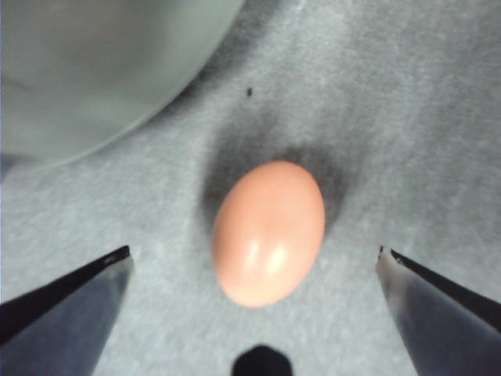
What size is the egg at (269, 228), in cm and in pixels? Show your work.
True size: about 6.0 cm
Edge pixels: (234, 300), (300, 167)
Apparent size = sqrt((300 - 234)^2 + (300 - 167)^2) = 148 px
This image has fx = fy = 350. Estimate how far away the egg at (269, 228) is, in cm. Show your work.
Depth = focal length * true size / apparent size = 350 * 6.0 / 148 = 14.2 cm
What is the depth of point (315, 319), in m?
0.166
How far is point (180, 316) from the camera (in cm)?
17.4
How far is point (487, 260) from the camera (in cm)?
15.6
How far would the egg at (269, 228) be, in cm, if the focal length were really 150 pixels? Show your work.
Depth = focal length * true size / apparent size = 150 * 6.0 / 148 = 6.1 cm
